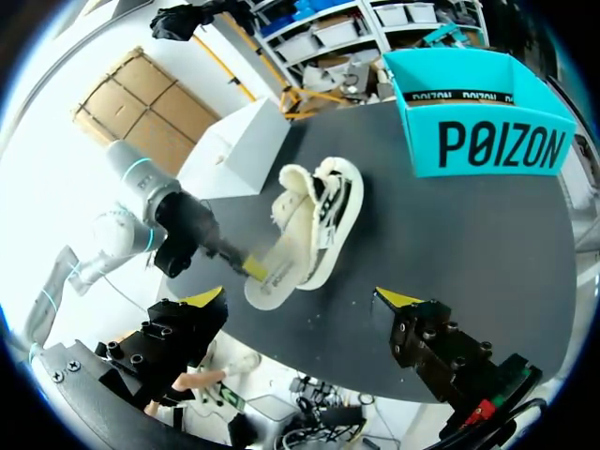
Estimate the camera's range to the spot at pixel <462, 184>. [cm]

~27 centimeters.

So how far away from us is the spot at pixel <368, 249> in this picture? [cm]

~32 centimeters.

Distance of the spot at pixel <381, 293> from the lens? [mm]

~97 millimeters.

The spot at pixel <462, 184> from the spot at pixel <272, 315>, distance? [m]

~0.44 meters.

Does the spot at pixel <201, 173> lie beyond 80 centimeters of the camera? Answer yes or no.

No.

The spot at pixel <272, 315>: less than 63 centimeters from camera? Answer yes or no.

Yes.

